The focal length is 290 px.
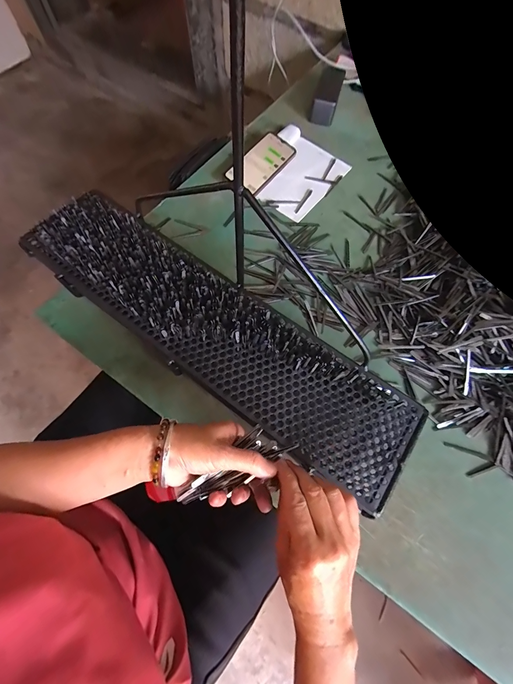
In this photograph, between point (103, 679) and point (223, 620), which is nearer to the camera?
point (103, 679)

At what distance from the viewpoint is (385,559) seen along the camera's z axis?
0.359 meters

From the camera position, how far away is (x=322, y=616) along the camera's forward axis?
9.41 inches

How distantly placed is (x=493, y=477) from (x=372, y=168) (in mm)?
603

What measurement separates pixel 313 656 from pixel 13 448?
12.17 inches

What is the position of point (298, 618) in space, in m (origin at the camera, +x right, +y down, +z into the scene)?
(0.035, 0.230, 0.244)

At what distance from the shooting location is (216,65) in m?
1.141

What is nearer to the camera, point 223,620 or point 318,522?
point 318,522

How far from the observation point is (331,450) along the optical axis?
0.342 metres

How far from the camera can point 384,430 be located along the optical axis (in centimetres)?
35.1

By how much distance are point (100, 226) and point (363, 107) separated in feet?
2.154

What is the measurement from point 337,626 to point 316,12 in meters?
1.347

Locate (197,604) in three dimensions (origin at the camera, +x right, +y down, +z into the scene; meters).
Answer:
(-0.072, 0.319, 0.356)

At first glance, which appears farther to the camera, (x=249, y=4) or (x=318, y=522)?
(x=249, y=4)

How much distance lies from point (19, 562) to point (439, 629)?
443 millimetres

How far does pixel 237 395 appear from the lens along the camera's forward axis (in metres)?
0.363

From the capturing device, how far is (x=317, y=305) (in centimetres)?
49.2

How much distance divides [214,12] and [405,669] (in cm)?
207.2

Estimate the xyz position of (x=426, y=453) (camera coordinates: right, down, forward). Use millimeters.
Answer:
(239, 156, 410)

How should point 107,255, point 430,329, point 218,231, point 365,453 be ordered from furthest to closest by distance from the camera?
point 218,231, point 430,329, point 107,255, point 365,453

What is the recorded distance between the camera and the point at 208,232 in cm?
54.2

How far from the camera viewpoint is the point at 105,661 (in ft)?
0.621

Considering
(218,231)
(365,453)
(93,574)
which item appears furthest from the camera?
(218,231)
